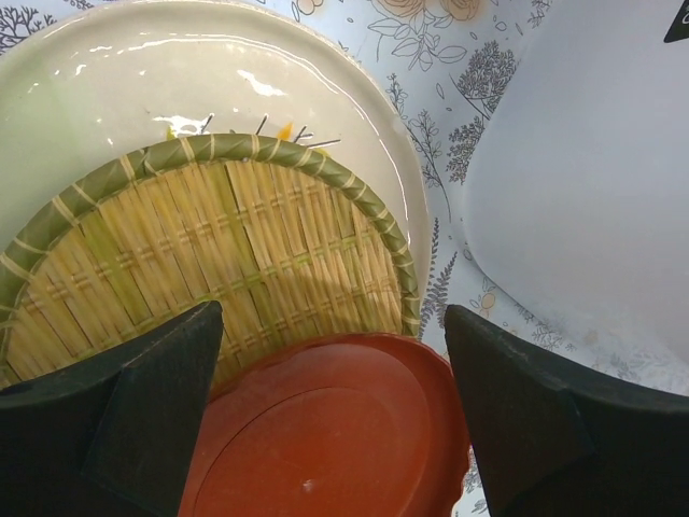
end effector to the cream plate @ (97, 88) axial: 5.8 cm
lateral move to align with the red plate @ (342, 424): Right: 0.5 cm
the cream plate @ (97, 88) lateral position vs fingertips: Left: 8.3 cm
